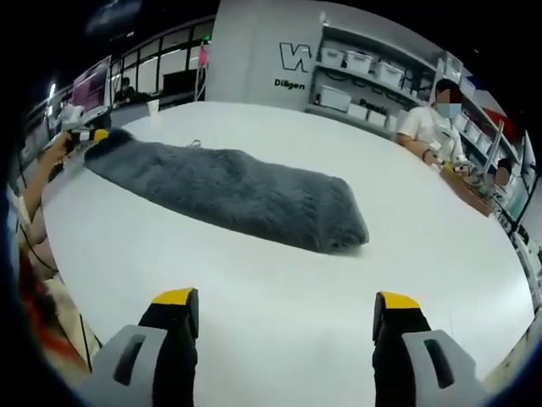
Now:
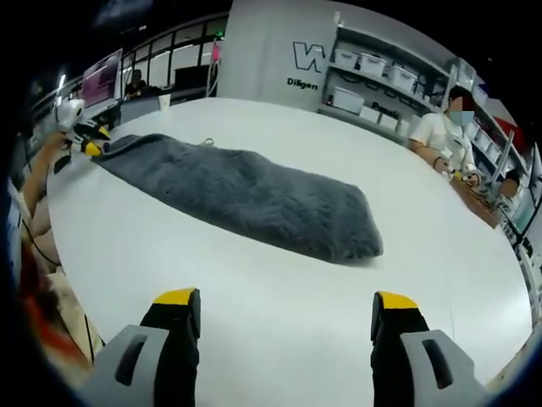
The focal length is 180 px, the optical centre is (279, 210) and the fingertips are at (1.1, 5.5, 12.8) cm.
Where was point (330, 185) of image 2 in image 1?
[315, 178]
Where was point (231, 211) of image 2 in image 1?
[216, 206]
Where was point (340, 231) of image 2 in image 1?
[325, 221]
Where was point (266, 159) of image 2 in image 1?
[251, 157]
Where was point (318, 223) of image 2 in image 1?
[303, 214]
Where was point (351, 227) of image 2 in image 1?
[336, 217]
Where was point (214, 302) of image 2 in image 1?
[211, 302]
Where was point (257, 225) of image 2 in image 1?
[241, 218]
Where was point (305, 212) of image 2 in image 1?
[289, 204]
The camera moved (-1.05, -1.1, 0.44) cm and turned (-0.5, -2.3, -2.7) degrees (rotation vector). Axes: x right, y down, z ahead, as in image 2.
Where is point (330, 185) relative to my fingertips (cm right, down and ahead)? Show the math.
Match in image 1: (315, 178)
Lens distortion: small
With the camera's turn undone = (315, 178) rotated by (0.5, 2.3, 2.7) degrees = (324, 178)
Disparity in y = 178 − 185 = -7 px, too small to triangulate
Depth by eye ≈ 28.6 cm
Right of the camera ≈ 8.4 cm
Down from the camera ≈ -4.2 cm
From the fingertips = (right, down, depth) − fingertips = (8.4, -4.2, 28.6) − (1.1, 5.5, 12.8) = (7.3, -9.7, 15.8) cm
Would closing now pinch that exact spot? no
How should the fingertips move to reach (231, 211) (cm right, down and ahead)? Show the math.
Match in image 1: (216, 206)
Lens distortion: small
With the camera's turn undone = (216, 206) rotated by (0.5, 2.3, 2.7) degrees = (224, 202)
Disparity in y = 202 − 211 = -9 px, too small to triangulate
Depth by eye ≈ 21.3 cm
Right of the camera ≈ -5.9 cm
Down from the camera ≈ 0.1 cm
From the fingertips = (right, down, depth) − fingertips = (-5.9, 0.1, 21.3) − (1.1, 5.5, 12.8) = (-7.0, -5.4, 8.5) cm
Would closing now pinch that exact spot? no
